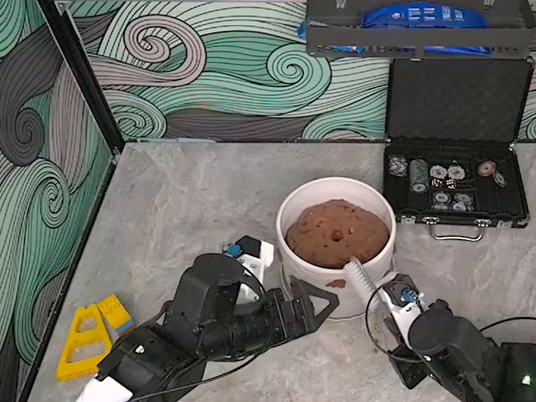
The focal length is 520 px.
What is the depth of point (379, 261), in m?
0.835
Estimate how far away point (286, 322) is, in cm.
63.1
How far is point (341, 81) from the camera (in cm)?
115.7
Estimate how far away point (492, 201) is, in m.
1.108
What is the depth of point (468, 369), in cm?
55.2
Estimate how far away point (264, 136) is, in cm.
126.3
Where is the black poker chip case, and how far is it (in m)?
(451, 160), 1.185 m
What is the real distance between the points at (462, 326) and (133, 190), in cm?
85.0
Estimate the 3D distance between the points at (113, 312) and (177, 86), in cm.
51.2
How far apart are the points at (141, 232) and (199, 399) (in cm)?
37.7
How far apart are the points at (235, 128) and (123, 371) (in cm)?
78.7
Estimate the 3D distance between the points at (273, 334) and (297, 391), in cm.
27.4
